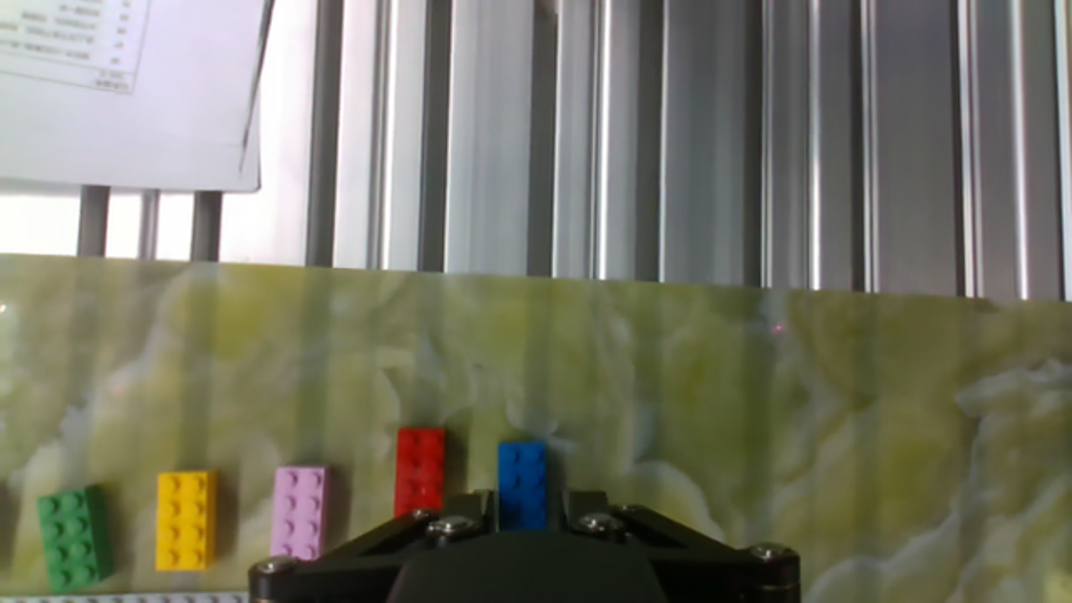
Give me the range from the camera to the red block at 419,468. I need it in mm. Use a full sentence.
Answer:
Relative to the camera, the red block at 419,468 sits at a depth of 258 mm.
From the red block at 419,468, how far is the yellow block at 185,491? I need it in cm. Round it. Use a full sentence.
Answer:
The distance of the red block at 419,468 from the yellow block at 185,491 is about 8 cm.
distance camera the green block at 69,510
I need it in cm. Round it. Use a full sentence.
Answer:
The distance from the camera to the green block at 69,510 is 25 cm.
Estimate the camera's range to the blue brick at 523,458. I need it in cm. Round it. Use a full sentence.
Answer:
In this image, the depth of the blue brick at 523,458 is roughly 26 cm.
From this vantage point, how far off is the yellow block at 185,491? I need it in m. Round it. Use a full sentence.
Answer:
The yellow block at 185,491 lies at roughly 0.25 m from the camera.
